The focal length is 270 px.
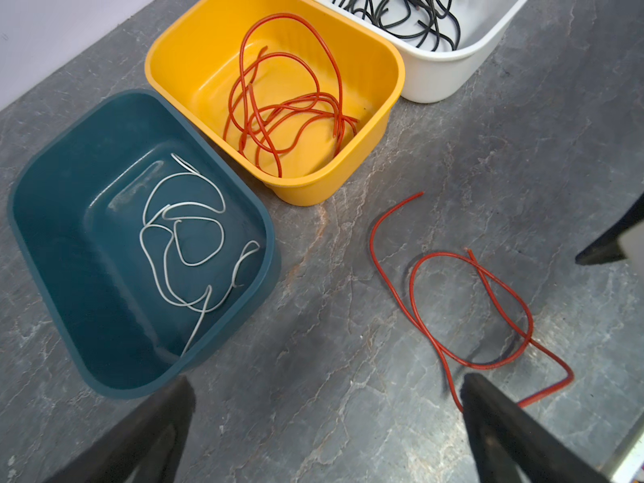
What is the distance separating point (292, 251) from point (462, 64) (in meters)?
0.218

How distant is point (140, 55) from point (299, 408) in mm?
466

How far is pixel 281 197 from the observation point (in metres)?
0.258

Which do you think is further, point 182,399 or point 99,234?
point 99,234

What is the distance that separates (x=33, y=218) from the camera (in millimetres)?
247

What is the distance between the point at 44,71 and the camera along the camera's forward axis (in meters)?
0.398

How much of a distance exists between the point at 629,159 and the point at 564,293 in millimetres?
141

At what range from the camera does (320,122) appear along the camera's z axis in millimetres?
298

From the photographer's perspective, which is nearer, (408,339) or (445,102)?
(408,339)

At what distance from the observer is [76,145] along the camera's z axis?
0.264 metres

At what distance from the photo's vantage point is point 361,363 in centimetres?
22.6

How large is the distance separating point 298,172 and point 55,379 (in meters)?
0.294

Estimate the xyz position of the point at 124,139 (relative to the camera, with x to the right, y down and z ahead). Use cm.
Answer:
(-21.1, -10.1, 28.8)

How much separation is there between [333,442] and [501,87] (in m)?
0.358

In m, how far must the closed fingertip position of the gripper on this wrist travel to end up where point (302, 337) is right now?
0.146

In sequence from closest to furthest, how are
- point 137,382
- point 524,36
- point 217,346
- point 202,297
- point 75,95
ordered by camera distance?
point 137,382 < point 217,346 < point 202,297 < point 524,36 < point 75,95

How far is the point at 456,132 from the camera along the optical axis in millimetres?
278

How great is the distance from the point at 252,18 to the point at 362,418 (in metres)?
0.409

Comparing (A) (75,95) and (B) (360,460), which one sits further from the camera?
(A) (75,95)

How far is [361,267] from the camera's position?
24.9 centimetres

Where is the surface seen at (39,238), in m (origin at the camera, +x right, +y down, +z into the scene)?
(-0.248, -0.003, 0.238)

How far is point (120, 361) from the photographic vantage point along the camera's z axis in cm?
20.9

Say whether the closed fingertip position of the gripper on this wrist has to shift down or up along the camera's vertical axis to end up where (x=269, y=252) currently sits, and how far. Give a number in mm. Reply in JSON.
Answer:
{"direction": "up", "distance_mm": 43}

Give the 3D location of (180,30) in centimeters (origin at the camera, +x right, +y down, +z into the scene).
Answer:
(-15.1, -21.0, 28.7)

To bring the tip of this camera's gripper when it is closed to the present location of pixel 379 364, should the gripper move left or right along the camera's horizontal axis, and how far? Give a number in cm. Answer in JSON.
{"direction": "right", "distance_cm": 4.8}

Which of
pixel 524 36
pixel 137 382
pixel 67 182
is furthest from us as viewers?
pixel 524 36

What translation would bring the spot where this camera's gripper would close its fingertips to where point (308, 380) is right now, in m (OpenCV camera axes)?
(-0.010, 0.058, 0.132)
